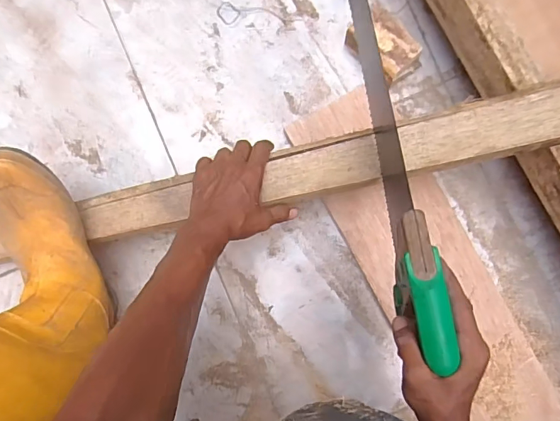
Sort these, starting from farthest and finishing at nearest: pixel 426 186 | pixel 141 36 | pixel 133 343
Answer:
1. pixel 141 36
2. pixel 426 186
3. pixel 133 343

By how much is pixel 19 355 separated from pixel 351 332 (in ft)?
1.340

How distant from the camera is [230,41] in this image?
664mm

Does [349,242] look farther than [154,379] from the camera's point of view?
Yes

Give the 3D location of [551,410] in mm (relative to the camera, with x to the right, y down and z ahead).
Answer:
(369, 273, 553)

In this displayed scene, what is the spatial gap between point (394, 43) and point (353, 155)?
0.211 m

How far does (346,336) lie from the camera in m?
0.592

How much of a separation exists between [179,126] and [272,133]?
0.443 feet

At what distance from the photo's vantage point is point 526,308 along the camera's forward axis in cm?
58.6

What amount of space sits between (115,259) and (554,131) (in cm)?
56.4

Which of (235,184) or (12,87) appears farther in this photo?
(12,87)

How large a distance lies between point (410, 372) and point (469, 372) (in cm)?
4.9

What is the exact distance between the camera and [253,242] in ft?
2.019

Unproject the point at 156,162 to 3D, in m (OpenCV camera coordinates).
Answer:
(-0.180, -0.065, 0.635)

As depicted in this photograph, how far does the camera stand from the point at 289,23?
0.667 metres

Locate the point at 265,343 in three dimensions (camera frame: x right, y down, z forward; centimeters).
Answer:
(-2.0, 19.3, 59.1)

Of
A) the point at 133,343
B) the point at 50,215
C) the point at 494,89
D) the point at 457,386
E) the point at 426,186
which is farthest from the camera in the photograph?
the point at 426,186

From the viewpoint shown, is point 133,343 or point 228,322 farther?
point 228,322

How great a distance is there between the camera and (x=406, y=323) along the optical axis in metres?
0.393

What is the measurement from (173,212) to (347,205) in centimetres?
24.1

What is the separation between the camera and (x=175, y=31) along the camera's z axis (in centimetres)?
67.1

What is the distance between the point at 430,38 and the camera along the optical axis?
25.96 inches

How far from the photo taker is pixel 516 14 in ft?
1.917
